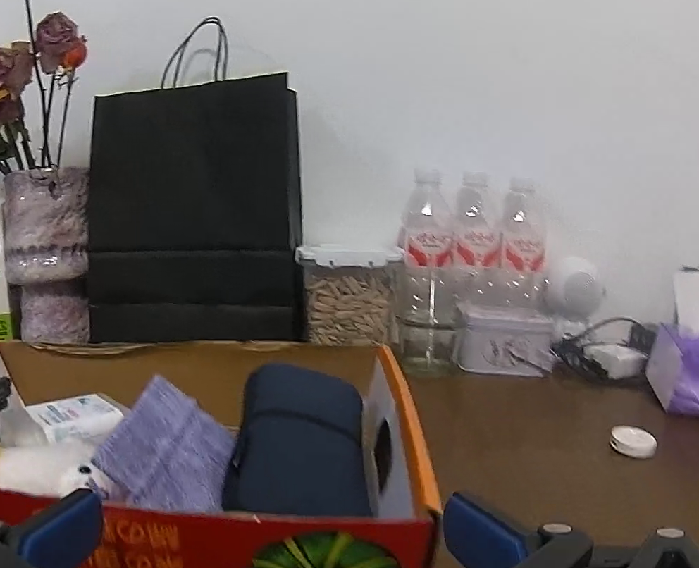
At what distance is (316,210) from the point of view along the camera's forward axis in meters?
0.680

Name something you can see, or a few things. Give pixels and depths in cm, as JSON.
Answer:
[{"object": "bench", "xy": [557, 461], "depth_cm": 35.3}, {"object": "red-and-orange cardboard box", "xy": [162, 552], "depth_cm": 15.6}, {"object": "navy pouch", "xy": [299, 447], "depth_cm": 24.5}]

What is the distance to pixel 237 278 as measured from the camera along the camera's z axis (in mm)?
577

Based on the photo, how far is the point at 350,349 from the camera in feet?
1.246

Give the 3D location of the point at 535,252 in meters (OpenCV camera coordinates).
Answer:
(0.235, -0.045, 0.633)

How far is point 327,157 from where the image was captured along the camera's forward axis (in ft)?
2.203

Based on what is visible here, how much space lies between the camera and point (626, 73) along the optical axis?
64.2cm

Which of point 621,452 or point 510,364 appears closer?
point 621,452

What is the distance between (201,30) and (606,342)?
0.689 m

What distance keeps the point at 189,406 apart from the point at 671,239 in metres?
0.710

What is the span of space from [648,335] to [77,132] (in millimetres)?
846

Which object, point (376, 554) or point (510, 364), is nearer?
point (376, 554)

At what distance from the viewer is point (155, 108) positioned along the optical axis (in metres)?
0.568

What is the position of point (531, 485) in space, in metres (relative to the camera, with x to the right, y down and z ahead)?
(0.125, 0.128, 0.316)

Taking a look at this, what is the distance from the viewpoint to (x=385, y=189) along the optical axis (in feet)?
2.215

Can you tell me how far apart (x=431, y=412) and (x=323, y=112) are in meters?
0.414

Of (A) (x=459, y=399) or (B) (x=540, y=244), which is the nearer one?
(A) (x=459, y=399)

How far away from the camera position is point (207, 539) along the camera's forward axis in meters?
0.155
